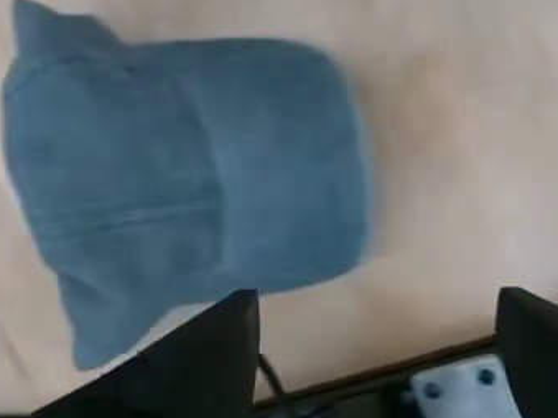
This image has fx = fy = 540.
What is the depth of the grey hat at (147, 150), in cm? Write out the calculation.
Real span ≈ 17.0 cm
Edge pixels: (19, 195), (346, 83)
Span in the image = sqrt((346 - 19)^2 + (195 - 83)^2) = 346 px
Depth = focal length * real span / span in the image = 540 * 17.0 / 346 = 26.5 cm
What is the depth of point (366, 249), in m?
0.31
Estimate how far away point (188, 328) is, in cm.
8.5
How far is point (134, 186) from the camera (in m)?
0.26
